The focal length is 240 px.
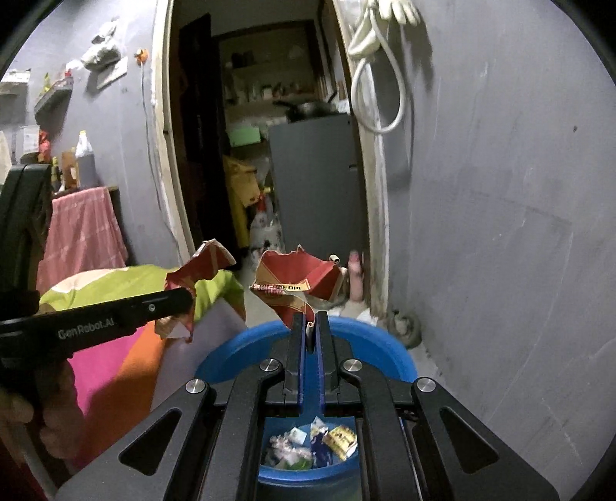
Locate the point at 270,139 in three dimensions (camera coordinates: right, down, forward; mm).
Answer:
(-158, -535, 984)

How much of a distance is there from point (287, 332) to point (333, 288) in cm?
25.6

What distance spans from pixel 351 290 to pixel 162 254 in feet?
2.720

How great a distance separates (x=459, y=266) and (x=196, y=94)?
1739 millimetres

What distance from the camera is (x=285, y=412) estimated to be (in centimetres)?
6.7

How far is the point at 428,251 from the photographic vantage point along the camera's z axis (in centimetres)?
68.3

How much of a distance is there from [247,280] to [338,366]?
1409 mm

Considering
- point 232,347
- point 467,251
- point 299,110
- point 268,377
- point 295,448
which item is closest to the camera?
point 268,377

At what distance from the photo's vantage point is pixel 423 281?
0.742m

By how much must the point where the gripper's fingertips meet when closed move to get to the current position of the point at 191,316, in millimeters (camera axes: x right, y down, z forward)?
(-89, 10, 34)

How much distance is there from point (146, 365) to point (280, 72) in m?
2.194

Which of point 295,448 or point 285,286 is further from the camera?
point 295,448

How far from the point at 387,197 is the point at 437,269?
0.291 m

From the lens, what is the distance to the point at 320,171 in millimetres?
1069

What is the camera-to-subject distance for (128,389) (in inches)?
5.53

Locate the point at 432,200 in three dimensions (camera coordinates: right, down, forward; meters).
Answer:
(0.370, -0.163, 0.607)

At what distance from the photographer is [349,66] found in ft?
2.048

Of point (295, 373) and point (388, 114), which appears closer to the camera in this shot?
point (295, 373)

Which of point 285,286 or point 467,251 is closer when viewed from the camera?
point 285,286

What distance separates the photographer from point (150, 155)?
65.0 cm

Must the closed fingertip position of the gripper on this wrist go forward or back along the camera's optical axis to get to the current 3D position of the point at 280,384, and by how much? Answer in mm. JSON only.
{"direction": "back", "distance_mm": 54}

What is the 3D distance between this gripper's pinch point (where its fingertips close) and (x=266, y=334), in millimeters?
249

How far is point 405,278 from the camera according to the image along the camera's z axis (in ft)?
2.840

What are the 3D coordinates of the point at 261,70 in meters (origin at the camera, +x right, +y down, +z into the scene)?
(-0.378, -1.608, 1.556)

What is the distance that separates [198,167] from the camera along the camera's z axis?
130.8cm

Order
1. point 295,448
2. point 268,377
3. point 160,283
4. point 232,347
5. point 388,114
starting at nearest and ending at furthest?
point 268,377 → point 160,283 → point 232,347 → point 295,448 → point 388,114

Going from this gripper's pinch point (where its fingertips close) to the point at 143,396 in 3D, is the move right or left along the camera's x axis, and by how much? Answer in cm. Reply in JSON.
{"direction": "left", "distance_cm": 14.6}
